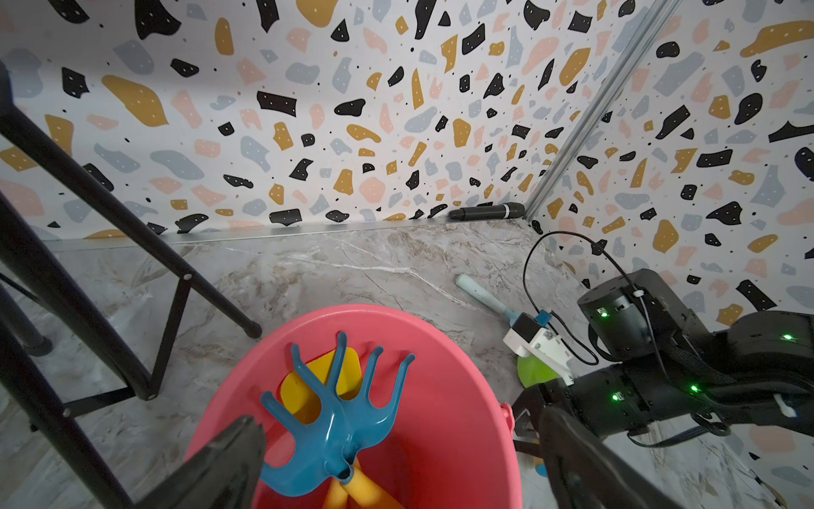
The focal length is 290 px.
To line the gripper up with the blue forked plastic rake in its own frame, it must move fifteen centimetres down.
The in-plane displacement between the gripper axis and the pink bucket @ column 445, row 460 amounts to four centimetres to the right and nineteen centimetres down.
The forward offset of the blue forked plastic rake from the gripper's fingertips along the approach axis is ten centimetres.
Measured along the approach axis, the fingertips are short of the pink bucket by ten centimetres.
